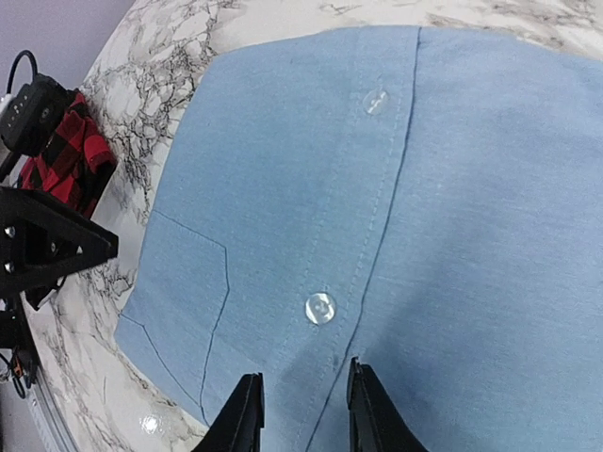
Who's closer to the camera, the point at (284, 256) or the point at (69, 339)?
point at (284, 256)
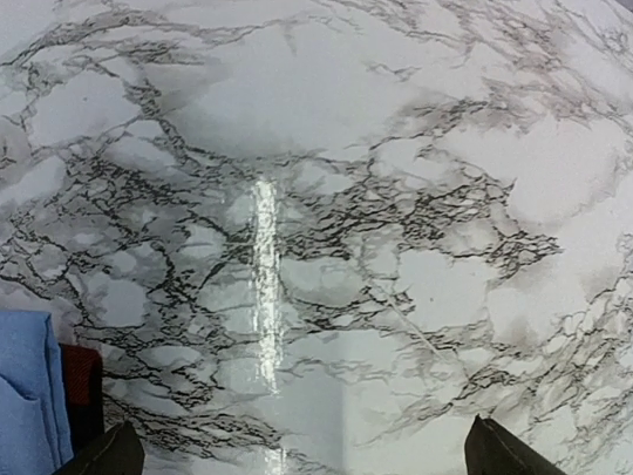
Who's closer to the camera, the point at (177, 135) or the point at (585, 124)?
point at (177, 135)
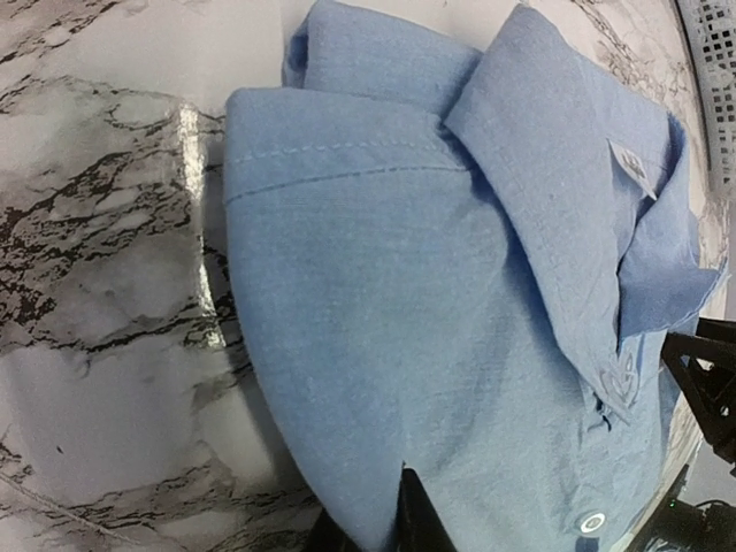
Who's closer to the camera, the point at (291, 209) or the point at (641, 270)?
point at (291, 209)
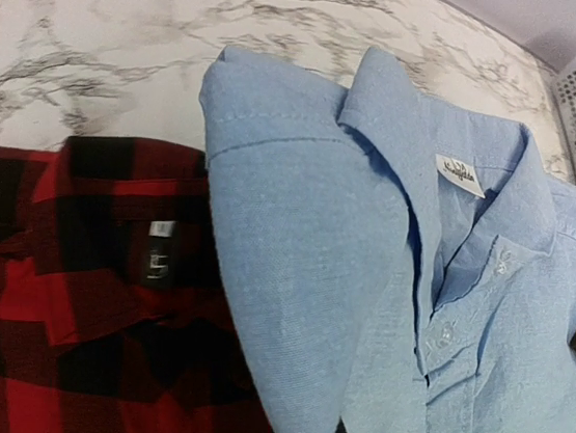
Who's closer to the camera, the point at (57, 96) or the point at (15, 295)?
point at (15, 295)
